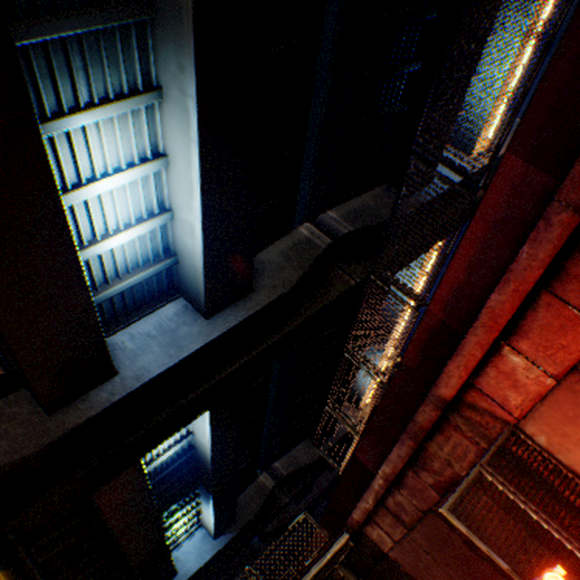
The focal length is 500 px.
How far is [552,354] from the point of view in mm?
6797

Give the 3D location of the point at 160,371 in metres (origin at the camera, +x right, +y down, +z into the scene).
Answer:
(-3.92, 2.55, 15.12)

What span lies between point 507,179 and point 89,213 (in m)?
10.2

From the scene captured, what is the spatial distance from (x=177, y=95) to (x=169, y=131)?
1157 mm

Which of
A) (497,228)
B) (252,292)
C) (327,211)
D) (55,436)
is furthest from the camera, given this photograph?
(327,211)

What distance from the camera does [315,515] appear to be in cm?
7375

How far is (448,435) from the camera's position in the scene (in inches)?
365

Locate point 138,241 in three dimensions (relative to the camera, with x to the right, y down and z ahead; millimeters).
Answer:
(-4292, -1307, 14610)

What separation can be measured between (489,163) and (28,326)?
10.2m

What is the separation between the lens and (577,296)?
617cm

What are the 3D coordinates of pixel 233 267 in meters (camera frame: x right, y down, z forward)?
(-1.78, -0.63, 16.09)

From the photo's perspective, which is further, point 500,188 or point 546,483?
point 546,483

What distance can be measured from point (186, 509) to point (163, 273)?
22070mm

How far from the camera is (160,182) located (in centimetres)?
1411

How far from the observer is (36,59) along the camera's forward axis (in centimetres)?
1017

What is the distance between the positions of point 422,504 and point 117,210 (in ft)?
35.1

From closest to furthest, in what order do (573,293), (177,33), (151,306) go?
1. (573,293)
2. (177,33)
3. (151,306)

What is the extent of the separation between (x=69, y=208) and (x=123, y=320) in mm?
4700

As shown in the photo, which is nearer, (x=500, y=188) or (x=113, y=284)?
(x=500, y=188)

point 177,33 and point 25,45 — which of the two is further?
point 177,33

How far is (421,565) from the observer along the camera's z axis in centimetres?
1274

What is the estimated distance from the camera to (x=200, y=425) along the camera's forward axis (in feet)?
76.6

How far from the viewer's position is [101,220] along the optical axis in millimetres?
13438
